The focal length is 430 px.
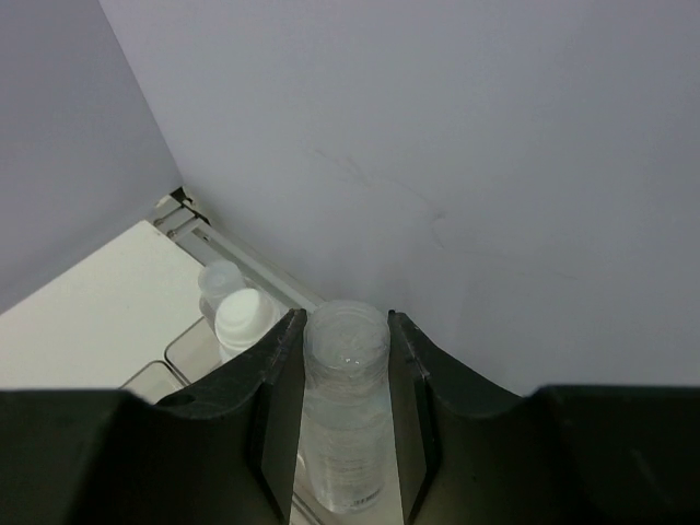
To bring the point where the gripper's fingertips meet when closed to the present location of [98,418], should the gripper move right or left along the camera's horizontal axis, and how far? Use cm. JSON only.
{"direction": "left", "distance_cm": 2.1}

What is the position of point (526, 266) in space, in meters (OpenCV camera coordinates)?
(0.098, 0.003, 0.232)

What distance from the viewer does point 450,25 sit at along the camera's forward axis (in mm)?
178

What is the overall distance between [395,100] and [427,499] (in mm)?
193

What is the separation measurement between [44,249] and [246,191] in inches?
9.18

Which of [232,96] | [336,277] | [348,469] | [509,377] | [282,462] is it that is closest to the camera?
[282,462]

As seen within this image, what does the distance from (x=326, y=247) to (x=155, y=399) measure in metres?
0.180

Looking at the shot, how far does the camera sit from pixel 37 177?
0.417 metres

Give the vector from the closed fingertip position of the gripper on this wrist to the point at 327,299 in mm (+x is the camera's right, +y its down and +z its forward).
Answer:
(-19, 18, 290)

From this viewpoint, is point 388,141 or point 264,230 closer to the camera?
point 388,141

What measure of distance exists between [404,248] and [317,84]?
121mm

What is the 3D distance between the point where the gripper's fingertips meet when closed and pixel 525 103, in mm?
116

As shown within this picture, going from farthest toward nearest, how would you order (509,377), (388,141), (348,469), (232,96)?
(232,96)
(509,377)
(388,141)
(348,469)

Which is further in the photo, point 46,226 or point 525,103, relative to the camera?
point 46,226

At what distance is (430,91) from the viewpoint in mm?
205

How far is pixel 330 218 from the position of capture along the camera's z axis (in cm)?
34.3

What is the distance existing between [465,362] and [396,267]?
93 mm

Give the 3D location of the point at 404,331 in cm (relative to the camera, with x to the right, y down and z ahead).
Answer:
(1.6, 2.0, 12.0)

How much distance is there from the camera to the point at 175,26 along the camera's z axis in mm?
326

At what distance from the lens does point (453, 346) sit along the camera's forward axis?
33.2 cm

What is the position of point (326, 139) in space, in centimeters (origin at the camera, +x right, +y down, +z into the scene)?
(-1.3, -8.0, 28.4)

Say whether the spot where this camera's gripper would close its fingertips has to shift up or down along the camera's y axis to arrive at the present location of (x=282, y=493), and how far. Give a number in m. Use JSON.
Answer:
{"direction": "down", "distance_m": 0.034}

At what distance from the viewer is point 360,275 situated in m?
0.366

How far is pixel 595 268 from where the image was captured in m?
0.203

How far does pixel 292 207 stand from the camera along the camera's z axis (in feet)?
1.236

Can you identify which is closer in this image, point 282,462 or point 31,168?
point 282,462

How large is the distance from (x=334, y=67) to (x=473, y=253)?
0.435 ft
